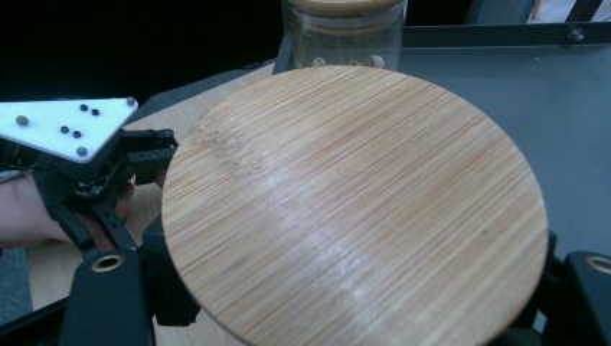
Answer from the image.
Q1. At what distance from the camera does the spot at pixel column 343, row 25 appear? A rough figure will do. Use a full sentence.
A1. Along the camera's viewing axis, the spot at pixel column 343, row 25 is 156 mm out.

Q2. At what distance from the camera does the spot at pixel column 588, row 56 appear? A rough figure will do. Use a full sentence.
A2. Along the camera's viewing axis, the spot at pixel column 588, row 56 is 243 mm out.

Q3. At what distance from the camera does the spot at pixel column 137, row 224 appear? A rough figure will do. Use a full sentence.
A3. Along the camera's viewing axis, the spot at pixel column 137, row 224 is 313 mm out.

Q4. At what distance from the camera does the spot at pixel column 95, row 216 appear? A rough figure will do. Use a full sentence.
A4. Along the camera's viewing axis, the spot at pixel column 95, row 216 is 210 mm out.

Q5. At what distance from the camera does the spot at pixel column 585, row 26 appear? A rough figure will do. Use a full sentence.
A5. Along the camera's viewing axis, the spot at pixel column 585, row 26 is 249 mm out.

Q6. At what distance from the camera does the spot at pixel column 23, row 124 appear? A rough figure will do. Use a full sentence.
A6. Along the camera's viewing axis, the spot at pixel column 23, row 124 is 169 mm out.

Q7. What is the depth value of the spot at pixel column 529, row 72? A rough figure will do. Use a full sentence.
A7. The estimated depth of the spot at pixel column 529, row 72 from the camera is 238 mm.

